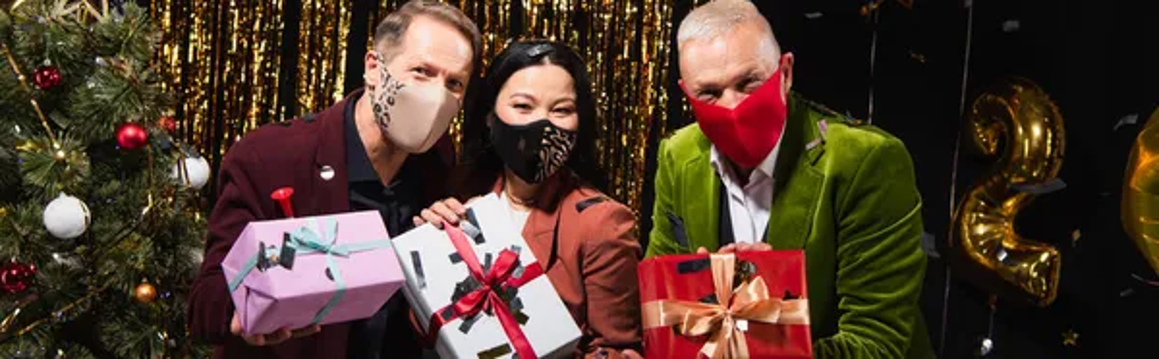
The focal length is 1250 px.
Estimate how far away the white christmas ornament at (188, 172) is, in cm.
393.2
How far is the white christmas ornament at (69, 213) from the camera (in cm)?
353.5
